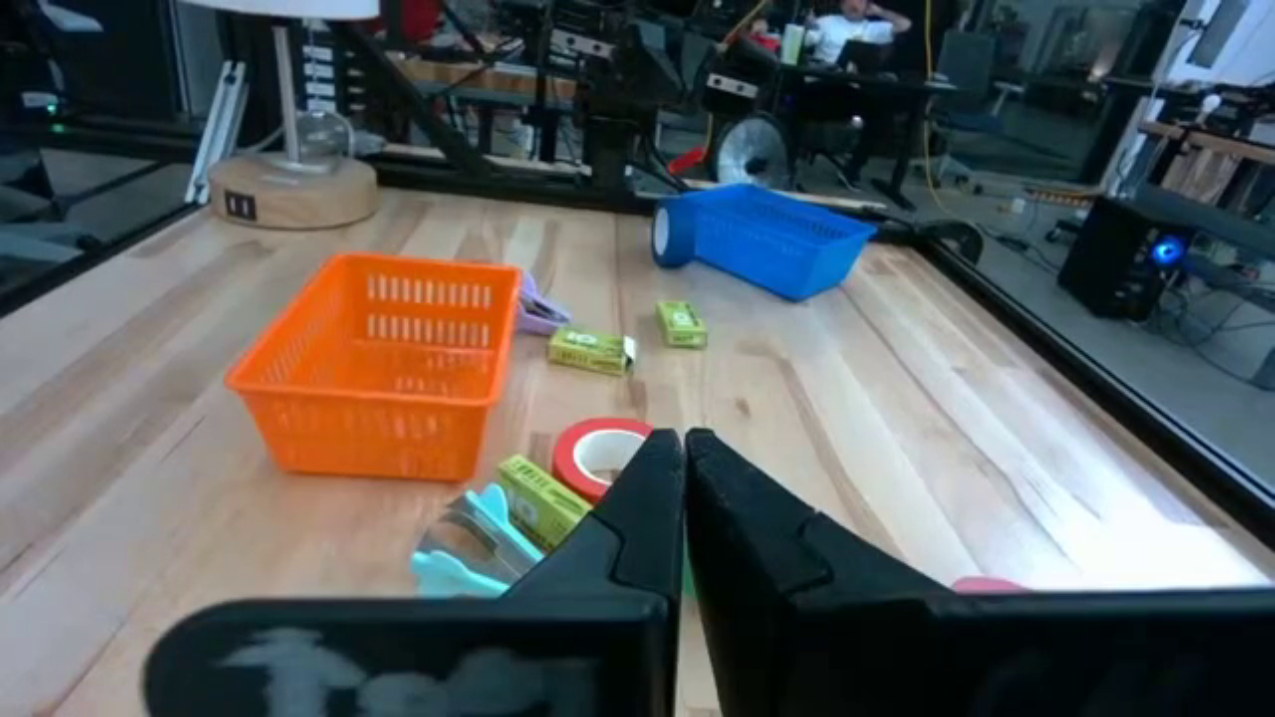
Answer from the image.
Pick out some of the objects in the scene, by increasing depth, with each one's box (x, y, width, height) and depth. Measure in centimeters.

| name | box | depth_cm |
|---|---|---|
| green small box | [498, 454, 94, 98] | 28.0 |
| red tape roll | [552, 418, 101, 86] | 32.4 |
| orange plastic basket | [225, 253, 295, 229] | 39.6 |
| green small box | [548, 327, 90, 49] | 41.1 |
| purple clamp | [518, 271, 52, 66] | 45.0 |
| green small box | [655, 301, 52, 48] | 45.7 |
| blue plastic basket | [653, 185, 224, 116] | 53.8 |
| table lamp | [185, 0, 194, 229] | 54.6 |
| blue tape roll | [651, 199, 44, 70] | 57.2 |
| black computer tower | [1058, 197, 131, 124] | 299.2 |
| office chair | [932, 30, 72, 153] | 424.1 |

